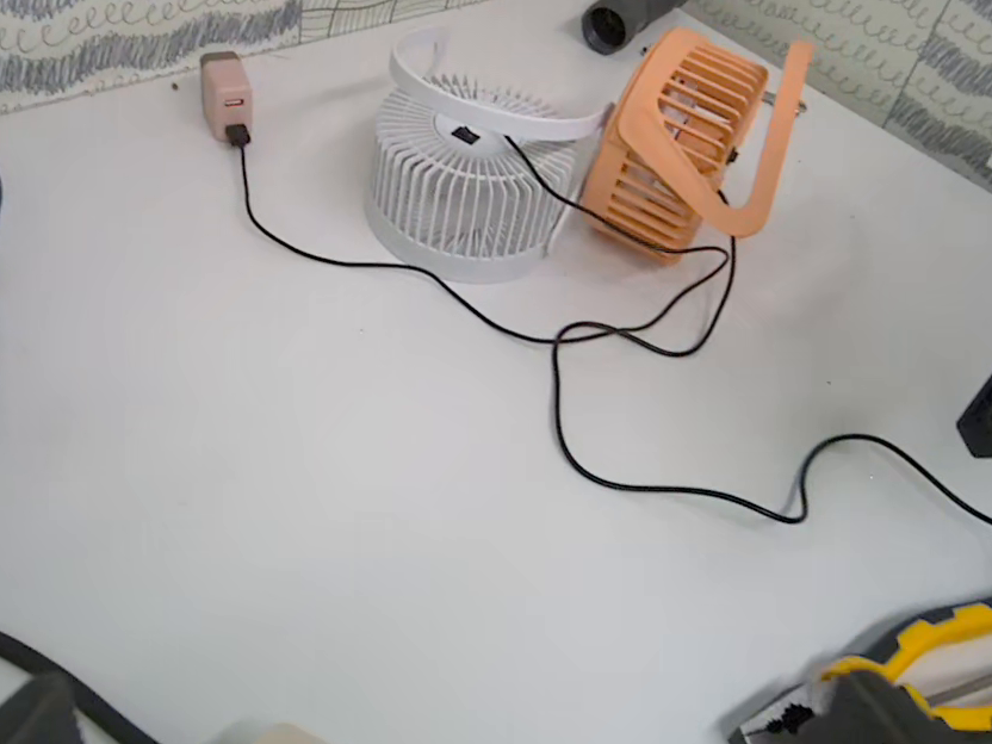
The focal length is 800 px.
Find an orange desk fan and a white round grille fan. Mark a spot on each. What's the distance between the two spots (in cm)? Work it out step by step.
Orange desk fan: at (679, 124), depth ≈ 45.1 cm
White round grille fan: at (464, 214), depth ≈ 46.8 cm
Difference across the image ≈ 12.9 cm
Depth difference = 46.8 - 45.1 = 1.7 cm
Total distance = √(difference across the image² + depth difference²) = √(12.9² + 1.7²) = 13.0 cm
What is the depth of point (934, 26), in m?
0.69
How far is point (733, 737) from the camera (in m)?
0.32
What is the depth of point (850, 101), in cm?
76.5
